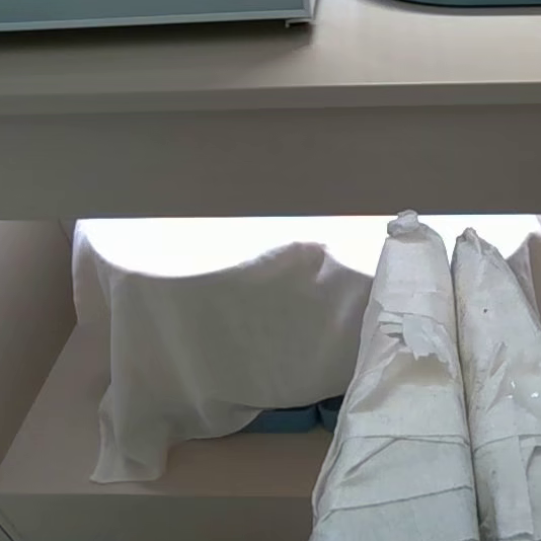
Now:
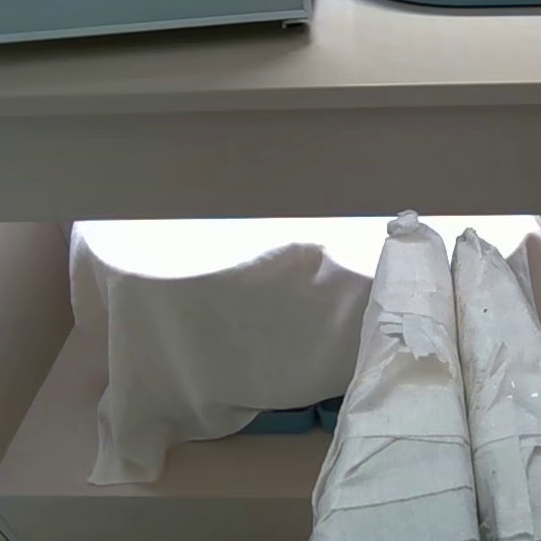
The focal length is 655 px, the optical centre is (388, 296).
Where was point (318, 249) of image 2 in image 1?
[320, 248]
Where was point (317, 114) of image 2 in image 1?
[320, 114]
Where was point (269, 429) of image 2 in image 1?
[271, 427]
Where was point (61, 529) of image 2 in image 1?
[62, 527]
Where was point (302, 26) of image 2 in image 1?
[305, 25]
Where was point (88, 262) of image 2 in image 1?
[91, 261]
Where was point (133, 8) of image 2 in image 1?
[136, 7]
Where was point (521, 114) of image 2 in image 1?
[523, 114]
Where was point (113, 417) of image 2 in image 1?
[115, 416]
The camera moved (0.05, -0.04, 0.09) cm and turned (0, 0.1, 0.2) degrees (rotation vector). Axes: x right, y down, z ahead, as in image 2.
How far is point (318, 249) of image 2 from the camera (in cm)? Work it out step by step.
In image 1: (320, 248)
Lens distortion: small
Corrected for the turn = (320, 248) rotated by (0, -0.1, -0.2) degrees = (319, 248)
Shift in x = 319 - 318 = 1 px, too small to triangulate
Estimated depth ≈ 67.5 cm
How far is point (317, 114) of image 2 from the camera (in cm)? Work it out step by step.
In image 1: (320, 114)
Lens distortion: small
Corrected for the turn = (320, 114) rotated by (0, -0.1, -0.2) degrees = (318, 114)
Shift in x = 318 - 317 = 1 px, too small to triangulate
Estimated depth ≈ 41.9 cm
